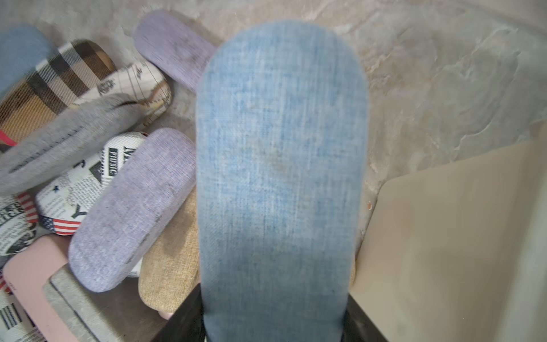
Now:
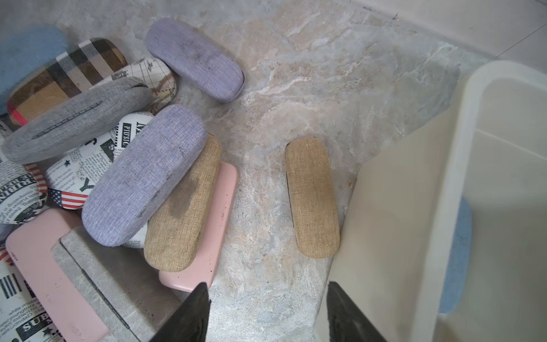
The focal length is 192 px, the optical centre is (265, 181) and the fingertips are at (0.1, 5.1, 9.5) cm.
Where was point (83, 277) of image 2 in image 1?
[76, 319]
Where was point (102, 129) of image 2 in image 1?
[87, 154]
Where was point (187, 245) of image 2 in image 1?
[183, 285]
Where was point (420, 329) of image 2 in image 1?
out of view
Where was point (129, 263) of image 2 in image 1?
[126, 296]
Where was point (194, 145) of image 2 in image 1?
[186, 181]
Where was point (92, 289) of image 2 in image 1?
[85, 333]
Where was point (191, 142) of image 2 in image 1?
[183, 177]
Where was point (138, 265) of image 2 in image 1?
[136, 295]
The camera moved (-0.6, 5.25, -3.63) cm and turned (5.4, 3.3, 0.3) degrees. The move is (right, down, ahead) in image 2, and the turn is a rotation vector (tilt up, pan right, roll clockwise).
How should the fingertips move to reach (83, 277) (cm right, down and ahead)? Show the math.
Match in image 1: (76, 319)
Lens distortion: small
Without the rotation = (76, 319) rotated by (-5.4, -3.3, -0.3) degrees = (37, 360)
Disparity in y = 360 - 277 = 83 px
Pixels from centre = 360 - 181 = 179 px
Depth = (focal length × move down - pixels from centre × move ahead) / disparity = (192 × 5.25 - 179 × (-3.63)) / 83 = (1008 - (-649.77)) / 83 = 1657.77 / 83 = 20.0 cm
Right of the camera ≈ -19.0 cm
Down from the camera ≈ 9.3 cm
From the fingertips = (right, down, depth) - fingertips = (-19.0, 9.3, 20.0) - (0.1, 5.1, 9.5) = (-19.1, 4.2, 10.5) cm
Between the fingers? no
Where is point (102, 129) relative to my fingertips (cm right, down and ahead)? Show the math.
Match in image 1: (87, 154)
Lens distortion: small
Without the rotation = (87, 154) rotated by (-5.4, -3.3, -0.3) degrees = (67, 172)
Disparity in y = 172 - 129 = 43 px
Pixels from centre = 172 - 181 = -9 px
Depth = (focal length × move down - pixels from centre × move ahead) / disparity = (192 × 5.25 - (-9) × (-3.63)) / 43 = (1008 - 32.67) / 43 = 975.33 / 43 = 22.7 cm
Right of the camera ≈ -19.3 cm
Down from the camera ≈ -5.8 cm
From the fingertips = (right, down, depth) - fingertips = (-19.3, -5.8, 22.7) - (0.1, 5.1, 9.5) = (-19.4, -10.9, 13.2) cm
Between the fingers? no
